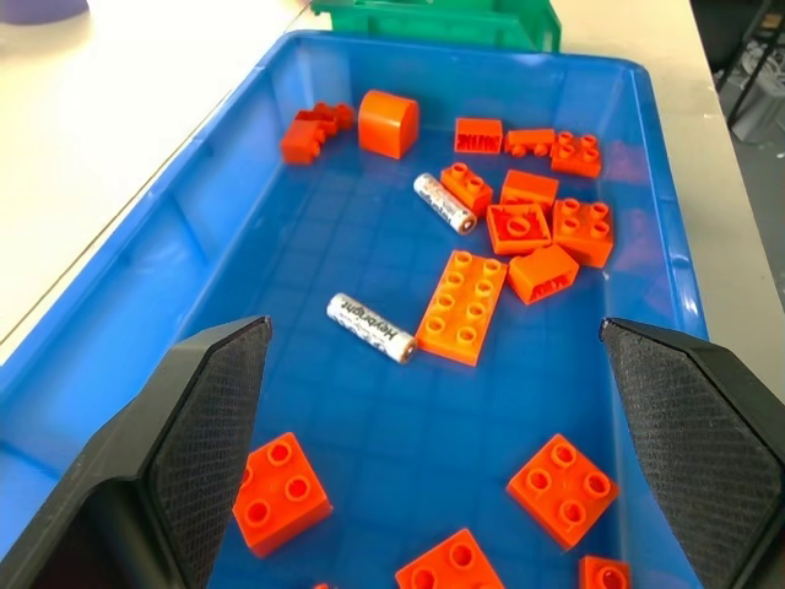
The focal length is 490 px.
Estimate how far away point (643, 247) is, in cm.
21.3
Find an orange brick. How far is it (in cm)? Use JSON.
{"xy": [454, 328], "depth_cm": 22.1}
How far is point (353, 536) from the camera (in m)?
0.175
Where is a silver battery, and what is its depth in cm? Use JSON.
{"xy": [429, 189], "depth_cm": 27.8}
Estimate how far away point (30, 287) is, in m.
0.251
